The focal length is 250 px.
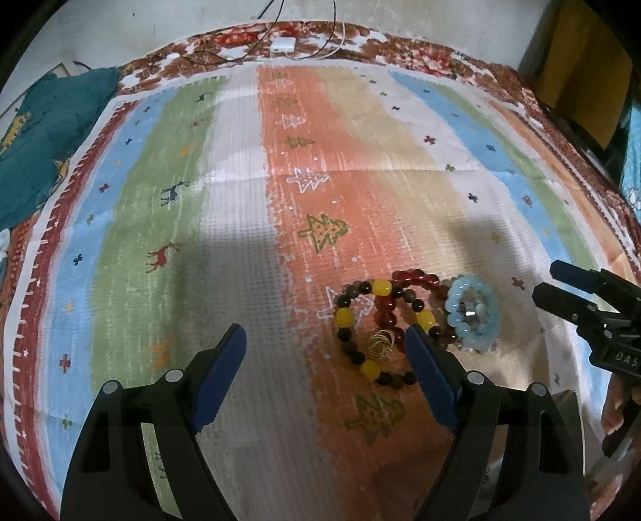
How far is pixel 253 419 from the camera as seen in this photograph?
0.128 metres

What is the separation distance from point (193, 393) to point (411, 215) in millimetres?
224

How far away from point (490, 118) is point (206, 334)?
2.320 feet

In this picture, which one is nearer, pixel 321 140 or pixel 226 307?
pixel 226 307

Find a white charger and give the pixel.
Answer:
(283,44)

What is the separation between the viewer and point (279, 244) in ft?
0.641

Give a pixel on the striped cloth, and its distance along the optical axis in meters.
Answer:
(248, 225), 0.202 meters

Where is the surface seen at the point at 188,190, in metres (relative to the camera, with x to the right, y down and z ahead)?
(-0.139, -0.076, 0.216)

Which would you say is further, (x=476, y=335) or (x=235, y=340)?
(x=476, y=335)

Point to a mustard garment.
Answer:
(581, 80)

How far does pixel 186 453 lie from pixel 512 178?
457 mm

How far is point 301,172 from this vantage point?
24.0 centimetres

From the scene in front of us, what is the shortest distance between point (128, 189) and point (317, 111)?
0.280m

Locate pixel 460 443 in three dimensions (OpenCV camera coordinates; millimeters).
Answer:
(35, 46, 44)

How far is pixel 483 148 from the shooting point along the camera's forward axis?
1.058ft

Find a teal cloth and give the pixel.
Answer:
(40,140)

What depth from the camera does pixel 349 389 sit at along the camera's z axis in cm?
14.5

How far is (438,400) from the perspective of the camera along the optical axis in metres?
0.071

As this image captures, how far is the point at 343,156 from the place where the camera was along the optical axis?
260 mm

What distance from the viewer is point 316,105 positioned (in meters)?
0.326

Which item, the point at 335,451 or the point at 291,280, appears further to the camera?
the point at 291,280
